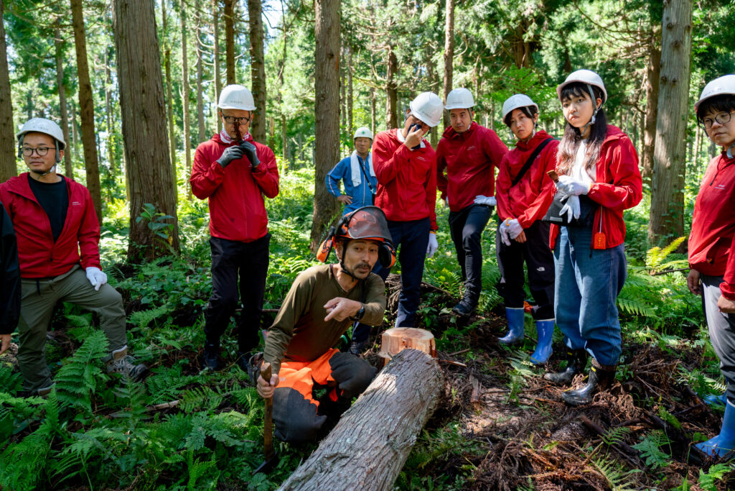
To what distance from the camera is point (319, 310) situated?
3283mm

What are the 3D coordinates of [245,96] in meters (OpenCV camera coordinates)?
(-1.12, -1.37, 4.11)

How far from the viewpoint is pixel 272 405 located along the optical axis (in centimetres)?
296

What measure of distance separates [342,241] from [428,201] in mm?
1865

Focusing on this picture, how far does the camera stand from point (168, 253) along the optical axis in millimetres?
6660

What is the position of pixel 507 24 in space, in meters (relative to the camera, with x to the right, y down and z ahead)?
(4.73, -7.42, 15.00)

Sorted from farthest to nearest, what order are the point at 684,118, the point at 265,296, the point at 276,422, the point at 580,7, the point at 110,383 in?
the point at 580,7, the point at 684,118, the point at 265,296, the point at 110,383, the point at 276,422

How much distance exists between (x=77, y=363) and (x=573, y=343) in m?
4.01

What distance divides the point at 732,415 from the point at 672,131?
20.4 ft

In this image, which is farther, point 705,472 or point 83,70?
point 83,70

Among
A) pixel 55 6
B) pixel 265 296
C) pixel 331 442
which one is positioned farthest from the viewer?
pixel 55 6

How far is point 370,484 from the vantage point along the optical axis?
2340mm

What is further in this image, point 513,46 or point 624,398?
point 513,46

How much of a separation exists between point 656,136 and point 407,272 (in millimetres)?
5883

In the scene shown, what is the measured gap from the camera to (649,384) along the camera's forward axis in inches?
149

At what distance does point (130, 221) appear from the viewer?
649 cm

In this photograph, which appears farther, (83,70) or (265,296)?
(83,70)

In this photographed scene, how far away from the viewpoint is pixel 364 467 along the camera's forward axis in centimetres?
238

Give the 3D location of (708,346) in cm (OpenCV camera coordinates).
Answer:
(327, 97, 428)

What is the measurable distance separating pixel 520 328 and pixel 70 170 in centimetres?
1679

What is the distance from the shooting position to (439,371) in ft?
11.7

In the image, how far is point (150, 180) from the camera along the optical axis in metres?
6.45

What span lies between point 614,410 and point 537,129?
8.63ft
